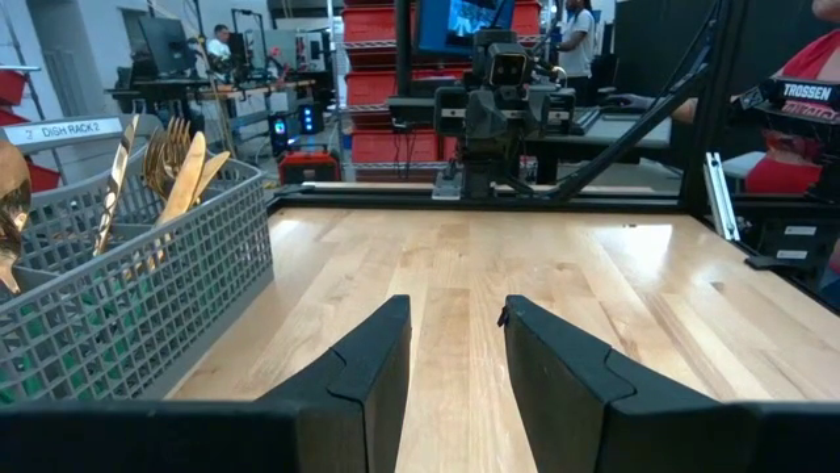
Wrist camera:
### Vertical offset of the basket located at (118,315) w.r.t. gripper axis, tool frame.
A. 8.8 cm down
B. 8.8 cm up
A

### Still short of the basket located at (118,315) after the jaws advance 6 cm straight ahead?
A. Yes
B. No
A

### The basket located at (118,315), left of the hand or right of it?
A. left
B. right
A

